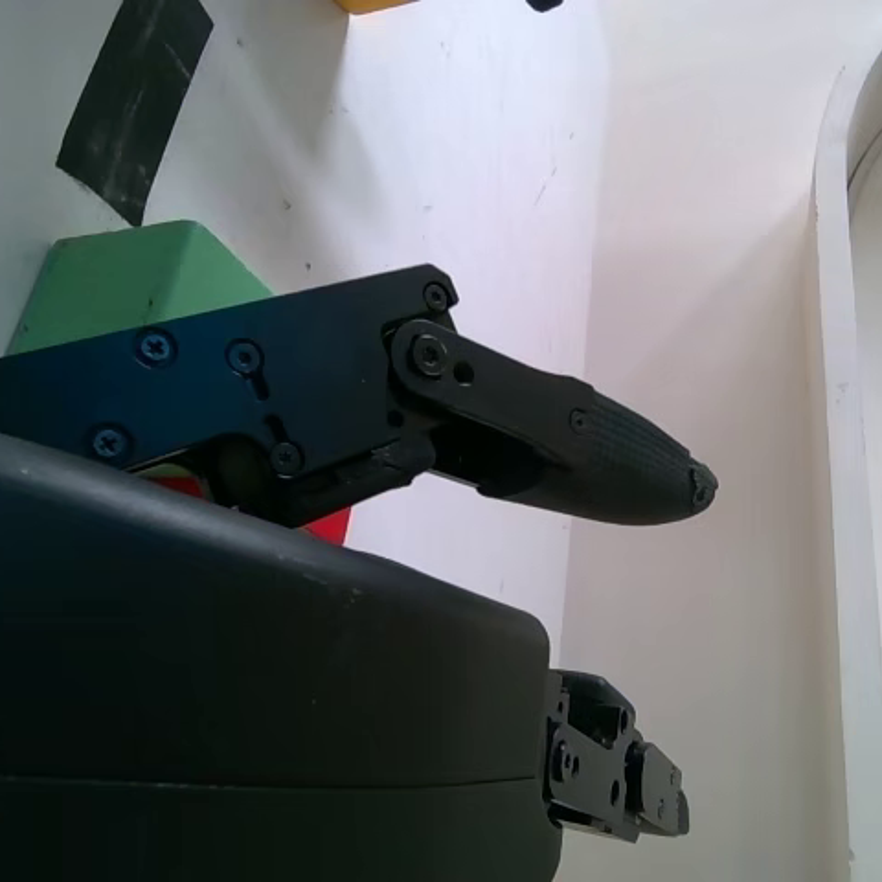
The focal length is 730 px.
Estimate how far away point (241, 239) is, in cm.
25.7
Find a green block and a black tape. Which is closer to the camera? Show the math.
Green block: pixel (103, 283), depth ≈ 17.0 cm
Black tape: pixel (120, 127), depth ≈ 20.6 cm
Depths: 17.0 < 20.6
Answer: green block
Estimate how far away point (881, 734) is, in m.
0.621
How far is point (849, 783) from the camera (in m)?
0.611
